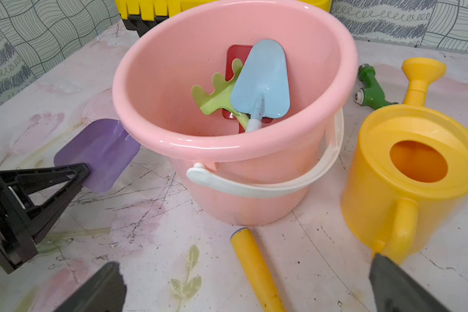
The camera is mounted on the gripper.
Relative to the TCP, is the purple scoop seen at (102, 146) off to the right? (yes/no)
no
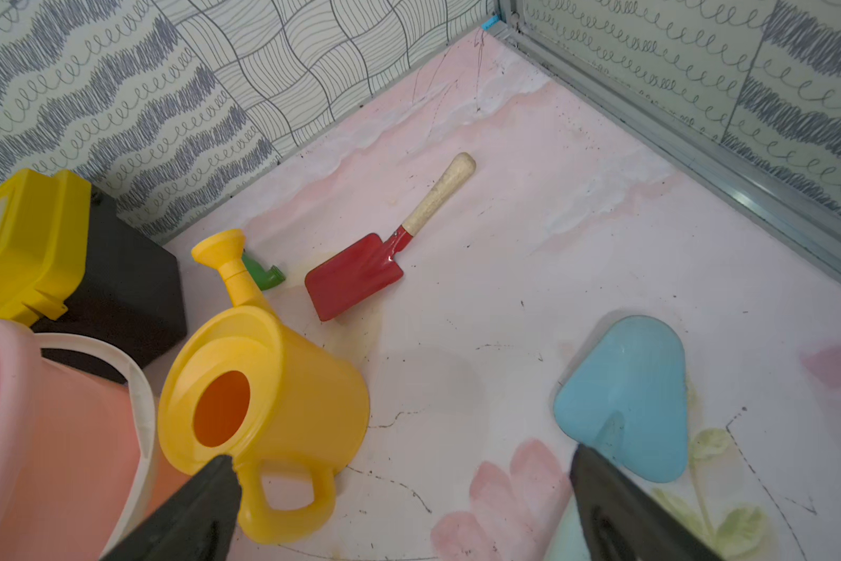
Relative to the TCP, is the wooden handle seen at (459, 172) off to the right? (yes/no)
yes
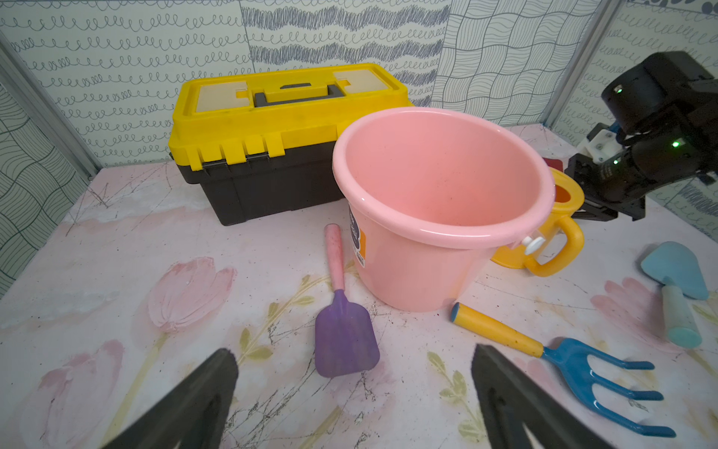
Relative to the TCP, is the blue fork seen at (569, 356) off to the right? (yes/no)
yes
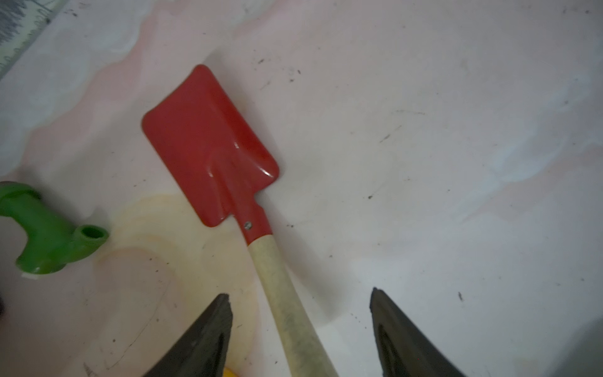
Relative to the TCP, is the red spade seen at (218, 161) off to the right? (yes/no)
no
